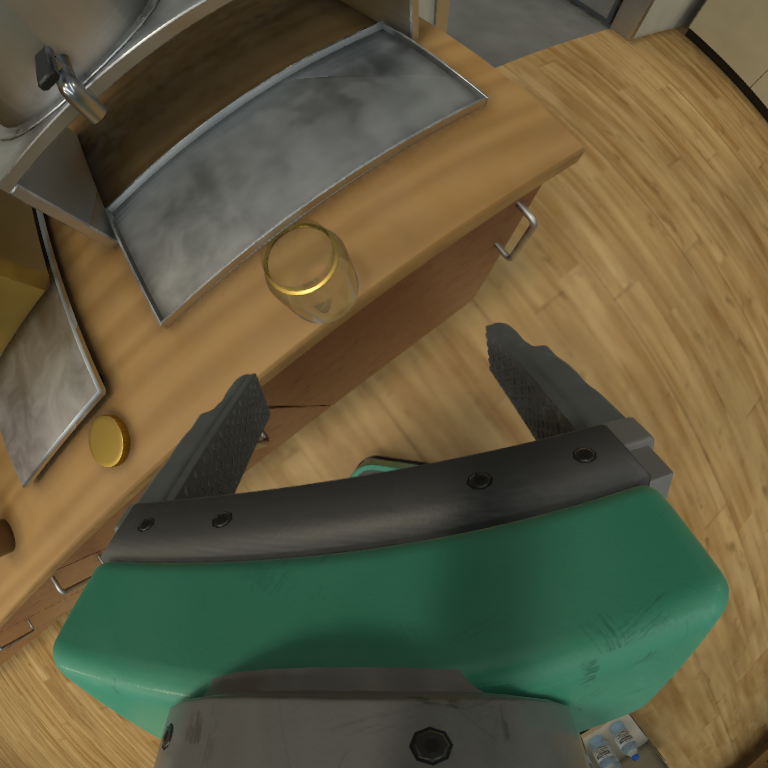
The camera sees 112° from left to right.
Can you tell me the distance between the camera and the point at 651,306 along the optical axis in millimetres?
1247

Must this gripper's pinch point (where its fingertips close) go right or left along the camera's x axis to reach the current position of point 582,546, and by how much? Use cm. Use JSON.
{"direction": "right", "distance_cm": 3.3}

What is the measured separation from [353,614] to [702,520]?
182.5 centimetres

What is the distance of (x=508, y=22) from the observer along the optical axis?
4.433 ft

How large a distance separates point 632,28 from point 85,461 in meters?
2.821

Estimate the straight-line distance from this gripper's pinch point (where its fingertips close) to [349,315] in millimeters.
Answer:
245

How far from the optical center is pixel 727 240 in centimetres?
123.3

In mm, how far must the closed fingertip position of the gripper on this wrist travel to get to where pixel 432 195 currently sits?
299

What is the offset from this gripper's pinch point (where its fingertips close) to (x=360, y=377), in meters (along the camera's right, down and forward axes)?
(-0.058, -0.012, 0.874)

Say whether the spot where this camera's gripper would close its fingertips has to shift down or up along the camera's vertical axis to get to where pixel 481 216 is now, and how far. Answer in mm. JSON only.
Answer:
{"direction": "up", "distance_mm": 179}

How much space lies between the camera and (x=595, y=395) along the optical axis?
10.2 centimetres

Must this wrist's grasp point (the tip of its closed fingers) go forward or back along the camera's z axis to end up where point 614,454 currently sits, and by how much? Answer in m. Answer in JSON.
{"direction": "back", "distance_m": 0.122}

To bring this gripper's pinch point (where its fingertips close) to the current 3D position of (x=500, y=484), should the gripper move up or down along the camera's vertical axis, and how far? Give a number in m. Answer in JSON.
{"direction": "down", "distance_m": 0.023}

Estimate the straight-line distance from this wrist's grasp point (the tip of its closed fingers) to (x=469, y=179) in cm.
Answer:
32.5

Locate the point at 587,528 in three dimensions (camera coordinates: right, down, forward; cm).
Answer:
(3.0, 2.1, 5.0)

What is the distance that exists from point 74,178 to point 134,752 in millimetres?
2878

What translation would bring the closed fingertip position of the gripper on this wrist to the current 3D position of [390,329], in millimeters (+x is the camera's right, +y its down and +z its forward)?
(18, -99, 564)

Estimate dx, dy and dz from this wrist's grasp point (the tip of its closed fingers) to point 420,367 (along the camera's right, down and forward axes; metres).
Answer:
(0.125, -0.048, 1.103)

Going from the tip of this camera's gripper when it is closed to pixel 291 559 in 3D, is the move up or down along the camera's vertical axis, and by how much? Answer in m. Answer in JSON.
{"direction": "down", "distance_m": 0.034}

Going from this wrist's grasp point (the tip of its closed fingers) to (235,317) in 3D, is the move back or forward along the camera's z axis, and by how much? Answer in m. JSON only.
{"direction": "forward", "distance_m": 0.219}
